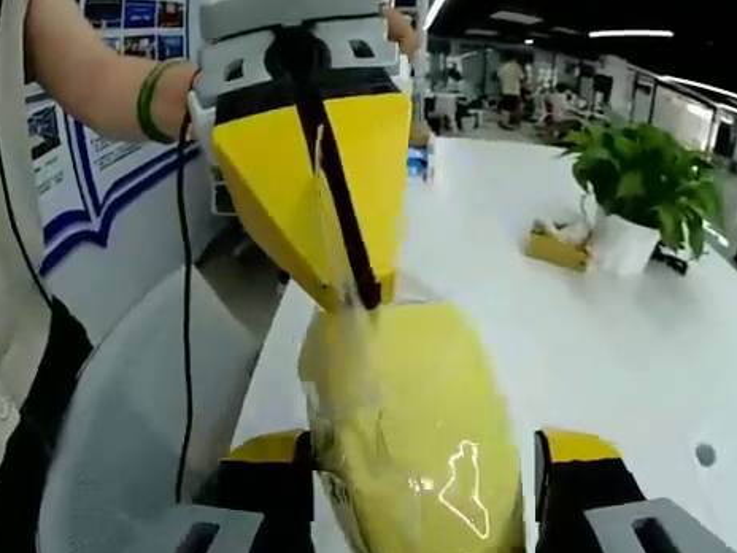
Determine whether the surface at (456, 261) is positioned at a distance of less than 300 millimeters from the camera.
No.

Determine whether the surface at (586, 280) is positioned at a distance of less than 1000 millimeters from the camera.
Yes.

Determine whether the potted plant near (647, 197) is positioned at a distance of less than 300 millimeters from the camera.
No.

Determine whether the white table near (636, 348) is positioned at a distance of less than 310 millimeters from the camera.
No.

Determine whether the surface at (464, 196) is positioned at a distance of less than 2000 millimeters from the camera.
Yes.

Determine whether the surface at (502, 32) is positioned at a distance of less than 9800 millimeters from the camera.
Yes.

